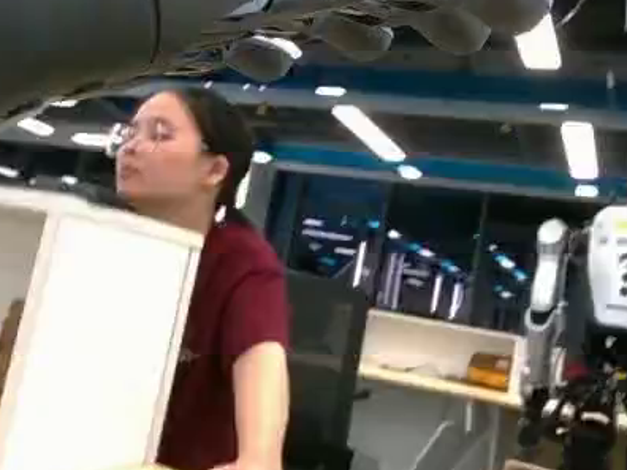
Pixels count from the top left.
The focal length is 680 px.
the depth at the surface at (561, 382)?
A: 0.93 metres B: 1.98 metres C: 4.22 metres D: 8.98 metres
B
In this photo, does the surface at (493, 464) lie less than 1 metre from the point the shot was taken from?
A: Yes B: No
B
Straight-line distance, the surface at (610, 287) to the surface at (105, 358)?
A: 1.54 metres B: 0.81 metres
A
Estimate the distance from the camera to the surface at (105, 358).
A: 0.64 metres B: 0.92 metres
A
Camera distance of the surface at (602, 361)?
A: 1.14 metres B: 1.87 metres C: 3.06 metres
B
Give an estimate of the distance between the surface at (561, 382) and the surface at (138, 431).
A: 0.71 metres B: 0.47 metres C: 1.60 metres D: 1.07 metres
C
